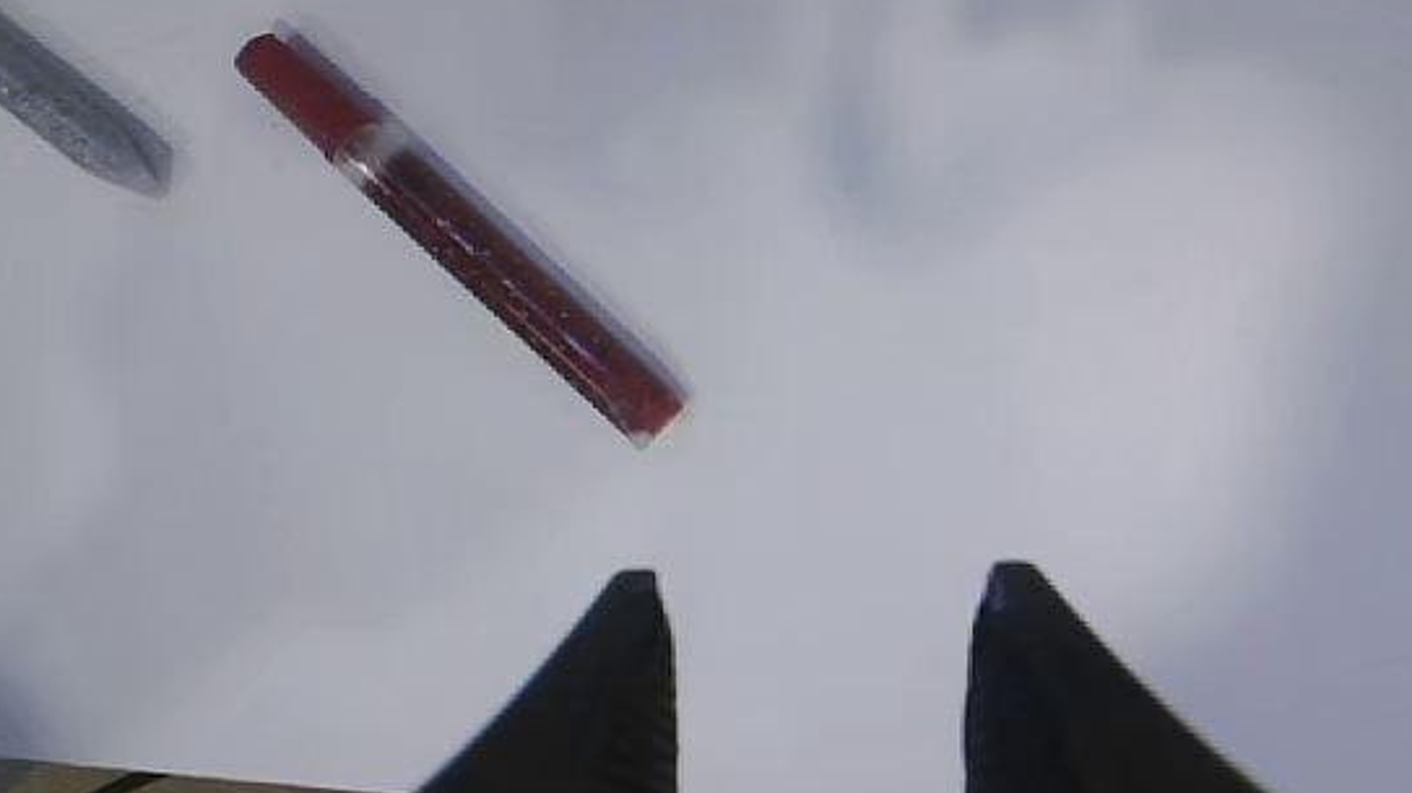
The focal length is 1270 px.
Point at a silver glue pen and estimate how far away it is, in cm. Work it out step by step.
Position in the image: (68, 113)
Endpoints: (41, 139), (90, 78)
Span in the image = √((90 − 41)² + (139 − 78)²) = 78 px
True span ≈ 2.0 cm
Depth = focal length × true span / span in the image = 1270 × 2.0 / 78 = 32.6 cm
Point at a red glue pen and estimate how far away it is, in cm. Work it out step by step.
Position in the image: (469, 245)
Endpoints: (253, 39), (671, 422)
Span in the image = √((671 − 253)² + (422 − 39)²) = 567 px
True span ≈ 13.1 cm
Depth = focal length × true span / span in the image = 1270 × 13.1 / 567 = 29.3 cm
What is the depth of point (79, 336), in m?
0.351
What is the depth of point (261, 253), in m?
0.325
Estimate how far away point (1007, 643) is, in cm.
10.0
